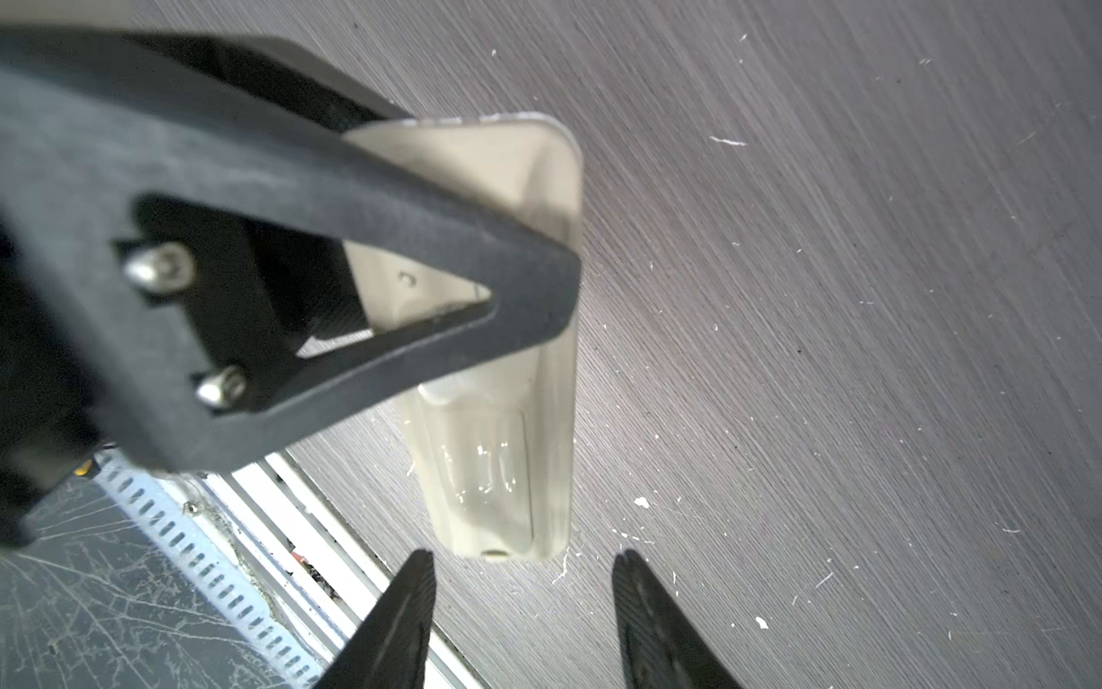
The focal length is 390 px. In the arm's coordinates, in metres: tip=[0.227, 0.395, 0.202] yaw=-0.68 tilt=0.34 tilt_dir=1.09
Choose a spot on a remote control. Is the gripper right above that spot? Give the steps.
Remote control: at (512, 466)
Spot straight below the gripper: (525, 526)
Error right in the image ~ -0.003 m
Error up in the image ~ 0.021 m
Image right, in the arm's axes = (cos(yaw), sin(yaw)) = (cos(-0.68), sin(-0.68)) = (0.778, -0.629)
Image up, in the arm's axes = (-sin(yaw), cos(yaw)) = (0.629, 0.778)
Move = error right * image right + error up * image up = -0.003 * (0.778, -0.629) + 0.021 * (0.629, 0.778) = (0.011, 0.018) m
Target = tip + move = (0.227, 0.395) + (0.011, 0.018) = (0.238, 0.413) m
Distance to move = sqrt(0.011**2 + 0.018**2) = 0.021 m
Lined up (within 0.02 m)? 0.021 >= 0.02, so no
